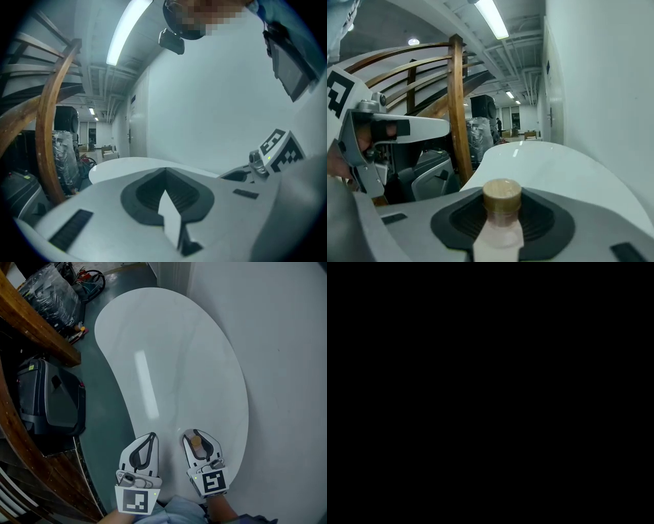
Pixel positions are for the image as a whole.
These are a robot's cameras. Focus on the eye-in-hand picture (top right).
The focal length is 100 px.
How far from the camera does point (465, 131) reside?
124.3 centimetres

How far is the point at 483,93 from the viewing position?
326.6cm

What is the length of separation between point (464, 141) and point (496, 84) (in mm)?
2386

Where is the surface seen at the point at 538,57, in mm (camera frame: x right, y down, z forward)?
(931, -1546, 1673)

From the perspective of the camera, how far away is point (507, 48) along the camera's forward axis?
4.602ft

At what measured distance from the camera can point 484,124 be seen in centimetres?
171.8

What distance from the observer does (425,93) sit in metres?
2.003

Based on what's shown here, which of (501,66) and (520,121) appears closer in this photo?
(501,66)

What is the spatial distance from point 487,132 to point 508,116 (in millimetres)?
2436

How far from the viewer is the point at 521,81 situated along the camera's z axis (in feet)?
8.969

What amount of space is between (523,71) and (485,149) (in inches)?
75.79

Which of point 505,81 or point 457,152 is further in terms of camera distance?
point 505,81

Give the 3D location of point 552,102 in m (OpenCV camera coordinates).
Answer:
(0.864, -0.422, 1.220)

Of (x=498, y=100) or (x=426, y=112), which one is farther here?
(x=498, y=100)

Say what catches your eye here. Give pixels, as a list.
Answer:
- small bottle (500, 237)

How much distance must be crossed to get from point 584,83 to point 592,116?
187mm

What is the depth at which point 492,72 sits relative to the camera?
89.80 inches

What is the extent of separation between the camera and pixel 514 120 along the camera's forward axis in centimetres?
397.0
